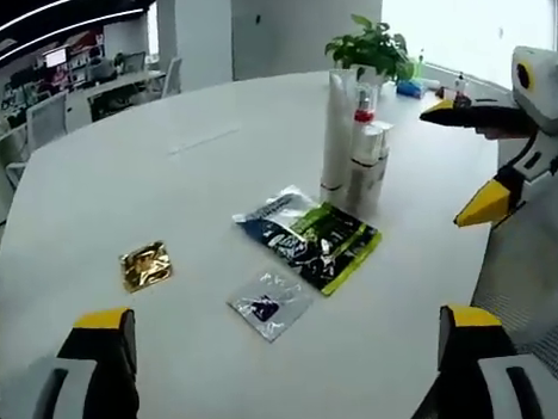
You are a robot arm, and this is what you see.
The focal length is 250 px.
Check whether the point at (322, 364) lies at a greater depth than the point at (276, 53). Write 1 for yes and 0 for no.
0

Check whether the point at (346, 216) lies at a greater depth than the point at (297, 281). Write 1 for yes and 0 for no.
1

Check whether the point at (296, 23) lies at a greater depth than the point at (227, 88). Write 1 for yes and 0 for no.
1

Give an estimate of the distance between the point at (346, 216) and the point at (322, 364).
7.8 inches

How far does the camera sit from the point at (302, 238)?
12.0 inches

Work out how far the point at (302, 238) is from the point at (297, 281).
2.4 inches

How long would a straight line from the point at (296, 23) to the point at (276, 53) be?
20.6 inches

